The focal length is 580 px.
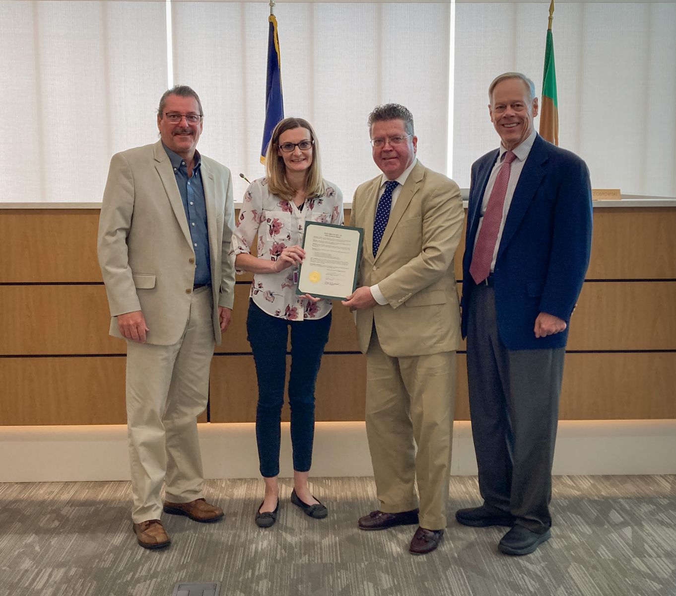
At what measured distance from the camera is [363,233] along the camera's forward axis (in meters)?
2.24

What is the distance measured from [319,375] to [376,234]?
3.33 feet

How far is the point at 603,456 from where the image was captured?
305 centimetres

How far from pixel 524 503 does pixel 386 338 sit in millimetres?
863

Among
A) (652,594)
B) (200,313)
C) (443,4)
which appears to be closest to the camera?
(652,594)

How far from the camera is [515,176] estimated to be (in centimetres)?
221

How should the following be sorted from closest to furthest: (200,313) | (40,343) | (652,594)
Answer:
(652,594) < (200,313) < (40,343)

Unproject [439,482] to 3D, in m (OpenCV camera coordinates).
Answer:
(0.39, 0.71, 2.23)

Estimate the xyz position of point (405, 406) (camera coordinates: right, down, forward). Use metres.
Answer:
(0.28, 0.45, 2.39)

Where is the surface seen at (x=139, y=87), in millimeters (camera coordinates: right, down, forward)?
(-1828, -1938, 5297)

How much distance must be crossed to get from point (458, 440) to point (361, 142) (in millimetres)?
3292

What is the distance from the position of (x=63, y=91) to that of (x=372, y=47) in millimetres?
2891

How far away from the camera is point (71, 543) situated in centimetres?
233

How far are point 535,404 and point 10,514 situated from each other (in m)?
2.34

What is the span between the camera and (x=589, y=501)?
2.71 metres

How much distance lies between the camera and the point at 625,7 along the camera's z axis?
548 cm

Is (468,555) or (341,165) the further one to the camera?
(341,165)

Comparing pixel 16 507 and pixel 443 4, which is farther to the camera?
pixel 443 4

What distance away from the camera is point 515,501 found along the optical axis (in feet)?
7.63

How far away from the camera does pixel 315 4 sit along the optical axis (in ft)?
17.4

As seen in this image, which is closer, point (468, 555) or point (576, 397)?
point (468, 555)

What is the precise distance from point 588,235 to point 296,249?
3.55 ft

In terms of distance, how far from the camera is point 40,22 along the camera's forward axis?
5293 mm
